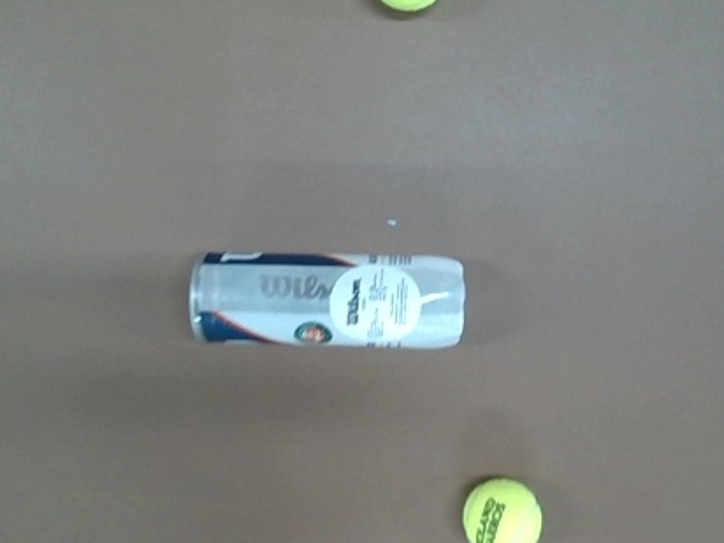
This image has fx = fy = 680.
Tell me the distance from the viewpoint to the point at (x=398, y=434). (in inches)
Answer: About 23.9 in.
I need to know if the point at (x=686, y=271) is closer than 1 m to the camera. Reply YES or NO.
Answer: YES.
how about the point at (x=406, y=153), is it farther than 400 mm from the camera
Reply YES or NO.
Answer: YES.
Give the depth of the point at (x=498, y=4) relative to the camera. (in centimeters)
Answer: About 55.5 cm.
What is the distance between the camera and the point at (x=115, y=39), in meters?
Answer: About 0.577 m.
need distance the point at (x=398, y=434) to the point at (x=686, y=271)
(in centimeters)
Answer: About 29.0 cm.
